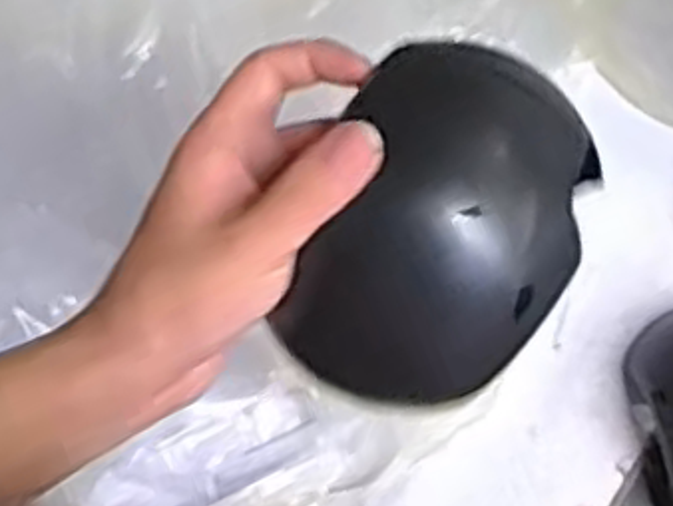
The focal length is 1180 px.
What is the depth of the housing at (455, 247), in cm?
39.2
